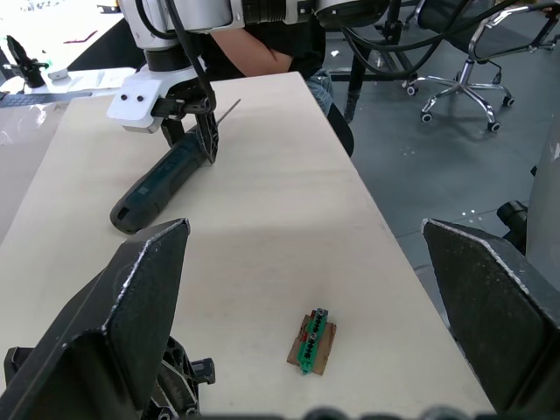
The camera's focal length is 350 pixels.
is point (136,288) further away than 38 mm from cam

yes

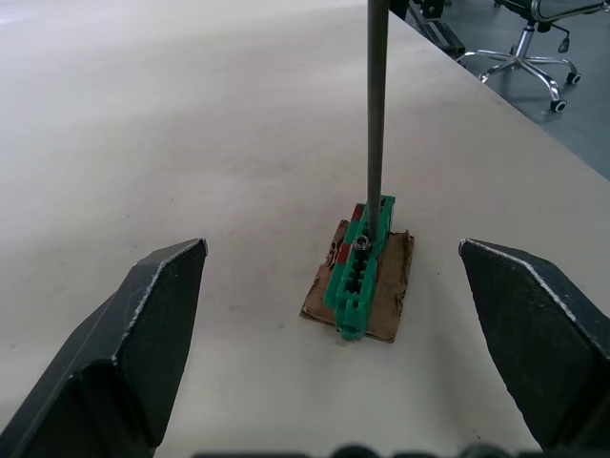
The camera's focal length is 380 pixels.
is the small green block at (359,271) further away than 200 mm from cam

no

